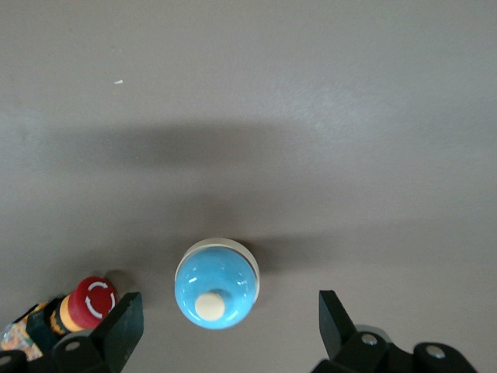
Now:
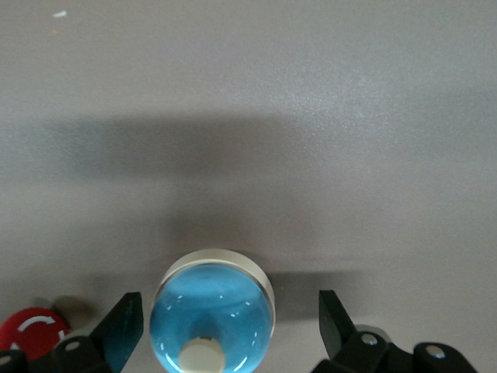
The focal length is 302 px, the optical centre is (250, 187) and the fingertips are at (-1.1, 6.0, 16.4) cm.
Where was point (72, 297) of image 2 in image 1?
[118, 270]
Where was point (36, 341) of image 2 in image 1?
[98, 298]
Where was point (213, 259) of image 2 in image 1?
[217, 243]
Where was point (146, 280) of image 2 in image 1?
[171, 257]
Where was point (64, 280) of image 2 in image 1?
[112, 258]
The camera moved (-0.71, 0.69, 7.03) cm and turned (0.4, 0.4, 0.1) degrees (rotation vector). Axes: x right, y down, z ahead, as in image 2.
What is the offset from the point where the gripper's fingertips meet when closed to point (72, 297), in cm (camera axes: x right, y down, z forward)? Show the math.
In image 1: (118, 270)
Lens distortion: small
Without the rotation = (118, 270) rotated by (-0.4, -0.4, -0.1) degrees = (115, 273)
Shift in x = 115 - 72 = 43 px
Pixels from centre = 115 - 250 = -135 px
Depth = (focal length · move right - pixels from centre · move ahead) / shift = (302 · (-0.71) - (-135) · 7.03) / 43 = (-214.42 - (-949.05)) / 43 = 734.63 / 43 = 17.1 cm
Right of the camera = (x - centre x) · depth / focal length = (72 - 250) · 17.1 / 302 = -10.1 cm
Down from the camera = (y - centre y) · depth / focal length = (297 - 187) · 17.1 / 302 = 6.2 cm
From the fingertips = (right, down, depth) - fingertips = (-10.1, 6.2, 17.1) - (-1.1, 6.0, 16.4) = (-9.0, 0.2, 0.7) cm
If I closed now, would that point be between the fingertips? no
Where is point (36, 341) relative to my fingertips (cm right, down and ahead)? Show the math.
In image 1: (98, 298)
Lens distortion: small
Without the rotation = (98, 298) rotated by (-0.4, -0.4, -0.1) degrees = (95, 301)
Shift in x = 95 - 36 = 59 px
Pixels from centre = 95 - 250 = -155 px
Depth = (focal length · move right - pixels from centre · move ahead) / shift = (302 · (-0.71) - (-155) · 7.03) / 59 = (-214.42 - (-1089.65)) / 59 = 875.23 / 59 = 14.8 cm
Right of the camera = (x - centre x) · depth / focal length = (36 - 250) · 14.8 / 302 = -10.5 cm
Down from the camera = (y - centre y) · depth / focal length = (341 - 187) · 14.8 / 302 = 7.5 cm
From the fingertips = (right, down, depth) - fingertips = (-10.5, 7.5, 14.8) - (-1.1, 6.0, 16.4) = (-9.4, 1.5, -1.6) cm
If I closed now, would that point be between the fingertips? no
